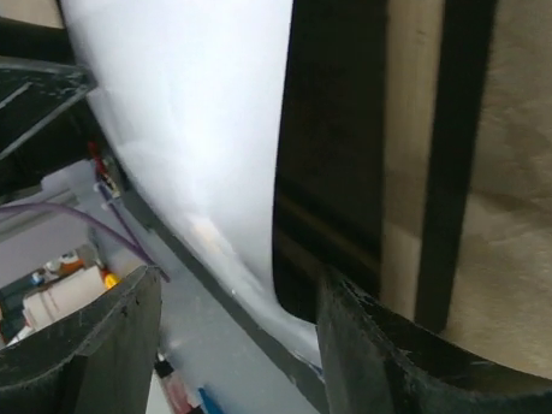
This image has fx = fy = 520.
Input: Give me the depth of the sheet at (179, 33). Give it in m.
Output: About 0.231 m
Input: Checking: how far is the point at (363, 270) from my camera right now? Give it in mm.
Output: About 217 mm
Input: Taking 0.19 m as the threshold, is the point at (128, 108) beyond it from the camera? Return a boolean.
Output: True
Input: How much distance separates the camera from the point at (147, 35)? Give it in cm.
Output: About 25.5 cm
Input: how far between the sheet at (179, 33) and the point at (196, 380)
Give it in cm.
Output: About 61.5 cm
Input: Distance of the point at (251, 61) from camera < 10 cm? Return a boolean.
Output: False
